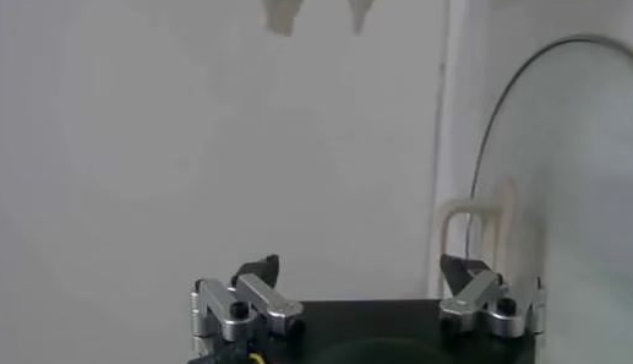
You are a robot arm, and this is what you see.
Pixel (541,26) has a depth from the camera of 0.275 metres.
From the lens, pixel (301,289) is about 0.664 metres away.
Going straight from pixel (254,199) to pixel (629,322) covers 0.523 metres.
